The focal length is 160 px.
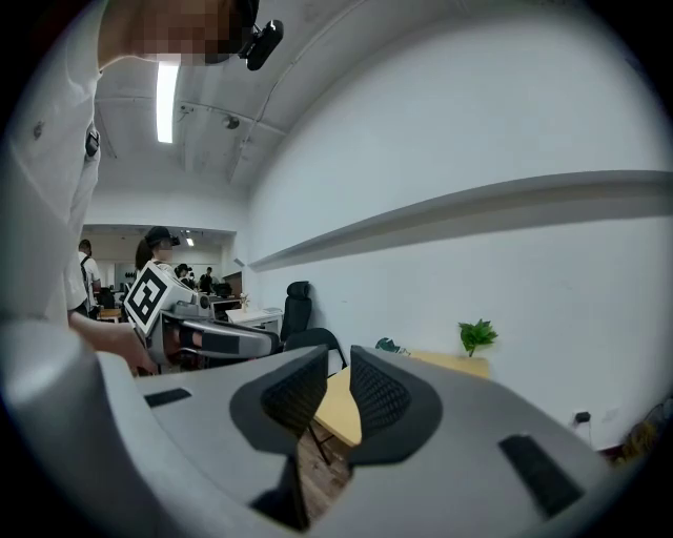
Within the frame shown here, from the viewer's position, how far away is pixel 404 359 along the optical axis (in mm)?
80

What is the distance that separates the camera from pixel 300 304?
4.671 ft

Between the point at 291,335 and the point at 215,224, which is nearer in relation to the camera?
the point at 291,335

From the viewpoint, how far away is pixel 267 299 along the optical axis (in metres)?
2.430

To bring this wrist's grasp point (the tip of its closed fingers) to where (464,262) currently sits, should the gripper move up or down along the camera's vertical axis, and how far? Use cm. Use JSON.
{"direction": "up", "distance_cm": 8.0}

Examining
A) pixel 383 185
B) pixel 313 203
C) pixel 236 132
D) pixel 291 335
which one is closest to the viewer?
pixel 383 185

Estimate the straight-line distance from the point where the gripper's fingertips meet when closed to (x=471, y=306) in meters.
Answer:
0.827

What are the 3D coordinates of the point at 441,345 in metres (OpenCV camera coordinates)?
(0.544, 0.407, 0.699)

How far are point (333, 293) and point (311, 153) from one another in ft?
4.349

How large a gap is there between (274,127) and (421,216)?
7.356 feet

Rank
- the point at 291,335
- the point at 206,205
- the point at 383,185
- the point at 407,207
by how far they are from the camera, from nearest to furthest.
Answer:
1. the point at 407,207
2. the point at 383,185
3. the point at 291,335
4. the point at 206,205

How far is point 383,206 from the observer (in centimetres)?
79.1

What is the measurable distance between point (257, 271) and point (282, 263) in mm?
1155

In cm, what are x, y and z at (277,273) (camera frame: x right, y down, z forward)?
(-84.6, 8.3, 214.8)

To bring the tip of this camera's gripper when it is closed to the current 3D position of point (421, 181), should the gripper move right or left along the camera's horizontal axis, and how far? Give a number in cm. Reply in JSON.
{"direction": "right", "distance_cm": 40.1}

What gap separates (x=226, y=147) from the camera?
6.733 ft

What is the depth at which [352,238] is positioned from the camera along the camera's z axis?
1.158 metres

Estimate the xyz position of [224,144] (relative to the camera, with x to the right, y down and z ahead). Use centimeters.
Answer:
(-193.3, -211.8, 196.3)

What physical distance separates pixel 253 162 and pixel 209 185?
114.6cm

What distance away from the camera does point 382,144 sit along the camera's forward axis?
0.789 meters

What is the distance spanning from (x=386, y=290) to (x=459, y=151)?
0.830 meters

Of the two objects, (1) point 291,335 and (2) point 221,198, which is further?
(2) point 221,198

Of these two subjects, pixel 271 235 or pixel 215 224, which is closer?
pixel 271 235

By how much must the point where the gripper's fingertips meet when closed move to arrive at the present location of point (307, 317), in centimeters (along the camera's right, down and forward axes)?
(-24.8, 37.6, 120.4)

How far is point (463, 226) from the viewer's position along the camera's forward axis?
64.1 centimetres

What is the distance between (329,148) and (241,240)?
2.602 meters

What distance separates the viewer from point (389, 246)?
94.5 cm
